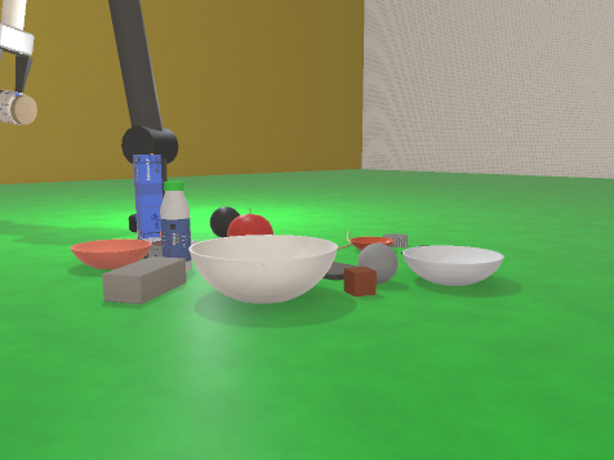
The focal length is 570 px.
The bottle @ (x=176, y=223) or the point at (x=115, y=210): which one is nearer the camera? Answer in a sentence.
Comparing the bottle @ (x=176, y=223) and the point at (x=115, y=210), the smaller distance from the camera belongs to the bottle @ (x=176, y=223).
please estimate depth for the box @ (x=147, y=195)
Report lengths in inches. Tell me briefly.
The depth at the box @ (x=147, y=195) is 40.7 inches.
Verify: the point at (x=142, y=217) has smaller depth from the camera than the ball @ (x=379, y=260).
No.
